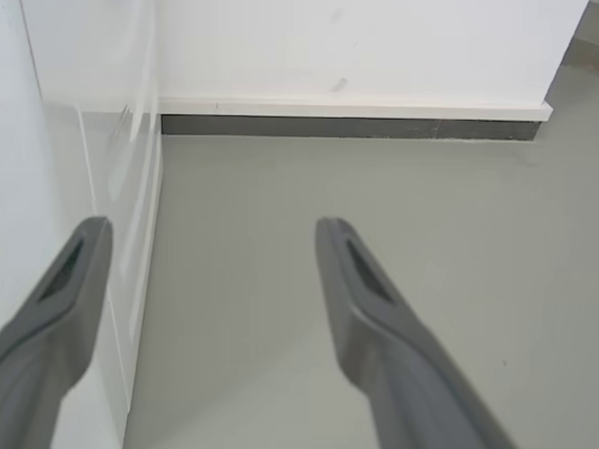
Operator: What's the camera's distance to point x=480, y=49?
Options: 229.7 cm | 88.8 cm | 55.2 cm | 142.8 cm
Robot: 88.8 cm
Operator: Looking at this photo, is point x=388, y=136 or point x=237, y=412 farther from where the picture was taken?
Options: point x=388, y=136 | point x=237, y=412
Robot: point x=388, y=136
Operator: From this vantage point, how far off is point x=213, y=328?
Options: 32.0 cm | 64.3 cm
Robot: 64.3 cm
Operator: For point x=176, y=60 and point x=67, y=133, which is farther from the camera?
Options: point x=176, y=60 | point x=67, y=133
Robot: point x=176, y=60
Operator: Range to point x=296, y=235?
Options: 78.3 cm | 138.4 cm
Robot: 78.3 cm
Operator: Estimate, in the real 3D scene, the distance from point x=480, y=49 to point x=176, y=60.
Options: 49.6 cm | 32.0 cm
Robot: 49.6 cm
